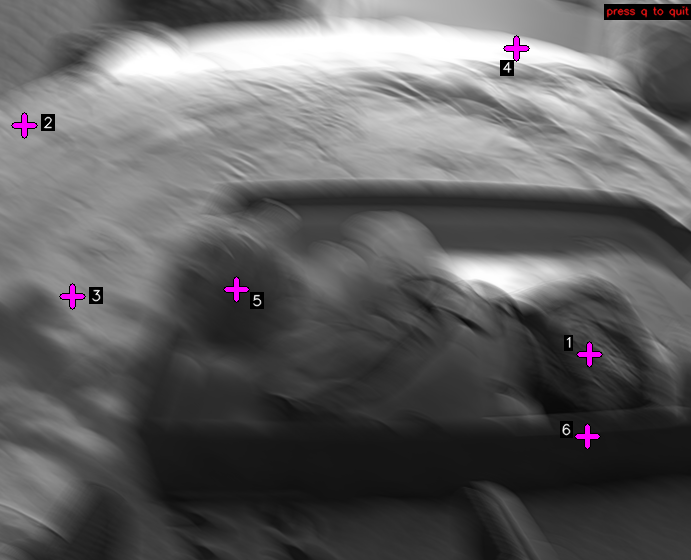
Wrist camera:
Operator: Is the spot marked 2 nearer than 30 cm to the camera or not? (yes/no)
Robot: no
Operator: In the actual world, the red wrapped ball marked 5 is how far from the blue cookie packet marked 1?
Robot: 13.0 cm
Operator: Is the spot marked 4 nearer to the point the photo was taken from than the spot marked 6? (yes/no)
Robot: no
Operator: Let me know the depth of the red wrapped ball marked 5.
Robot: 18.0 cm
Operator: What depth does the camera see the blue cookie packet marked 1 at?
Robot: 18.7 cm
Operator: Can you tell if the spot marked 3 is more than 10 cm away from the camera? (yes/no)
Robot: yes
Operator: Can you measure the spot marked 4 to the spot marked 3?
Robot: 124.6 cm
